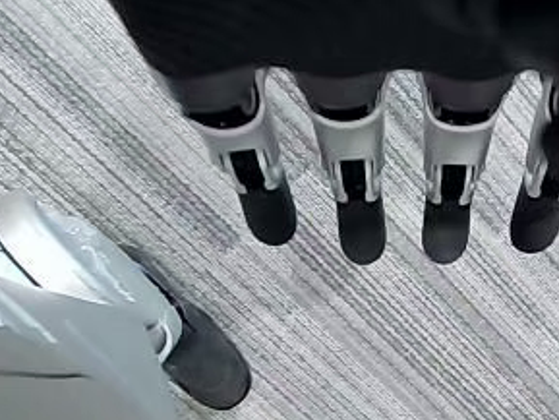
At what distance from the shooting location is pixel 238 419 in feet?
1.89

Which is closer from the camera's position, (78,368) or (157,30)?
(157,30)

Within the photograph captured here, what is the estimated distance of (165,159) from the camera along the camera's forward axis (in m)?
0.59

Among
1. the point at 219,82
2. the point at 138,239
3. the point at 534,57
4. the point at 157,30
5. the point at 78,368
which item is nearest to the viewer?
the point at 534,57

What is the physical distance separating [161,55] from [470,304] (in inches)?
22.06

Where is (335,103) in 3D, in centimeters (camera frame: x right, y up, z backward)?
(1.2, 2.1, -13.2)

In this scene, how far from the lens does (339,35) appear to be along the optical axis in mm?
77

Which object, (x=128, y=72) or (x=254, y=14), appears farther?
(x=128, y=72)

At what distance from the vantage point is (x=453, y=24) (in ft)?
0.23

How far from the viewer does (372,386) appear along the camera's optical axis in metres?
0.58

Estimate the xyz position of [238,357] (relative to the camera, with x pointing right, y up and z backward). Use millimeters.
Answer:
(-39, -138, -571)

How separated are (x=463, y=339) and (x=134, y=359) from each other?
1.379 ft

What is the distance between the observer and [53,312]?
0.21 meters

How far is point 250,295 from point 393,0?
52.9 centimetres

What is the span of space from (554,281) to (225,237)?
1.117ft

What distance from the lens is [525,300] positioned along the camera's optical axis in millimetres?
599

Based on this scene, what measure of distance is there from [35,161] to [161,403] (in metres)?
0.39

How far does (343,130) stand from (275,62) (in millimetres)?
63

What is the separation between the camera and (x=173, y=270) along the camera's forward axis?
586 mm

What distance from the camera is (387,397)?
0.58m

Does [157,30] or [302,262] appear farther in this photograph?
[302,262]

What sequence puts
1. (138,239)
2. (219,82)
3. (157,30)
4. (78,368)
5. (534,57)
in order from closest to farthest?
(534,57) → (157,30) → (219,82) → (78,368) → (138,239)

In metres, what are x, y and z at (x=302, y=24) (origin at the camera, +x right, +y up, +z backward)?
(0.003, 0.021, -0.077)
